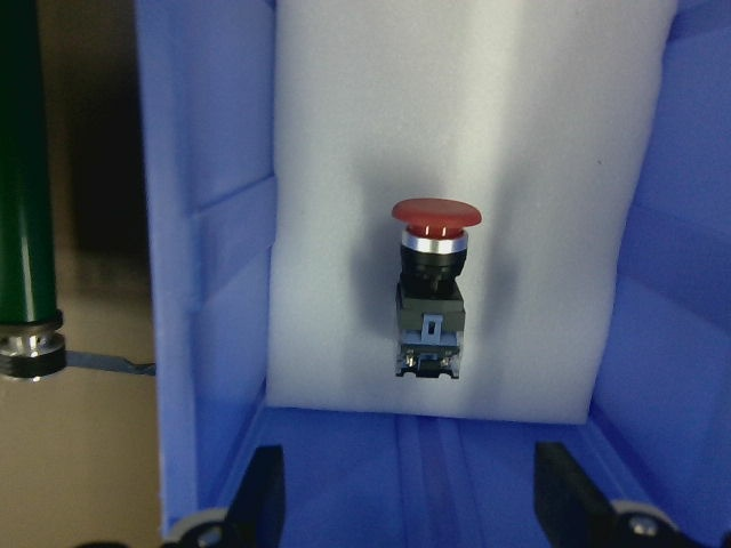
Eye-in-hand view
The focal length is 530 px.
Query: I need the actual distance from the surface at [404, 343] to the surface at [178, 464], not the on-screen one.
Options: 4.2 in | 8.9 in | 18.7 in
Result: 4.2 in
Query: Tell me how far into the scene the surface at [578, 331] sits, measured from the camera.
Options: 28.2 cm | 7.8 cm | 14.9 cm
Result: 28.2 cm
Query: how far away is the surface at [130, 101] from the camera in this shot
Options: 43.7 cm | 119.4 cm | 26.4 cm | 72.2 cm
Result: 26.4 cm
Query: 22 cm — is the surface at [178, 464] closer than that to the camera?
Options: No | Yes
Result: Yes
